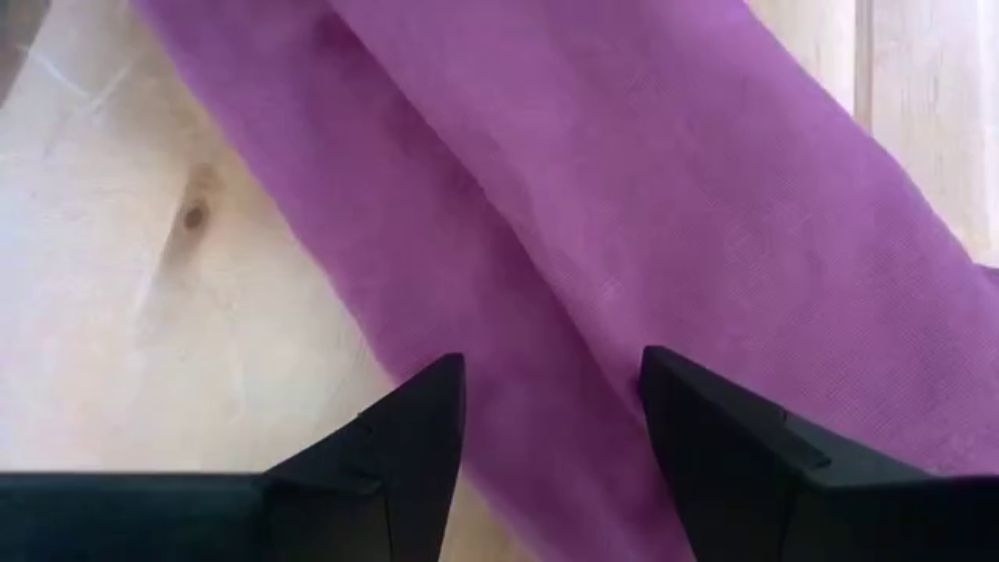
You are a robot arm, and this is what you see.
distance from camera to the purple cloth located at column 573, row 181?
13 cm.
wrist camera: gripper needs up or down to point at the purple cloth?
Up.
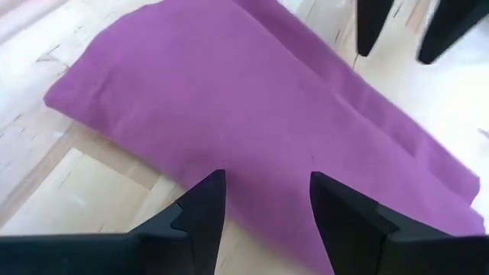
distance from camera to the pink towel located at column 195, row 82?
13 cm.
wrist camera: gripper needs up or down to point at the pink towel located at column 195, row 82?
Up.
